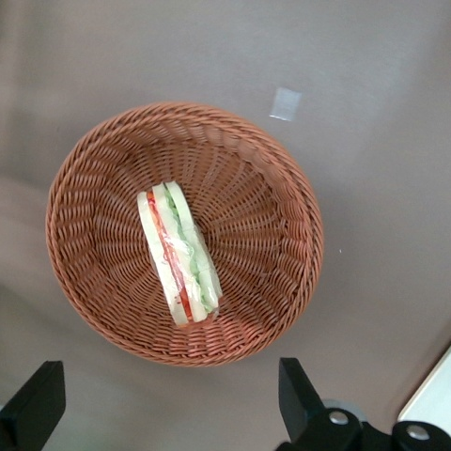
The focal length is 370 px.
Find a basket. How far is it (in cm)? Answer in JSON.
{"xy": [248, 193], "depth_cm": 40.0}
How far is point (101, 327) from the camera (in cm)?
42.5
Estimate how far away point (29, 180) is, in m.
0.439
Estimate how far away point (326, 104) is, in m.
0.375
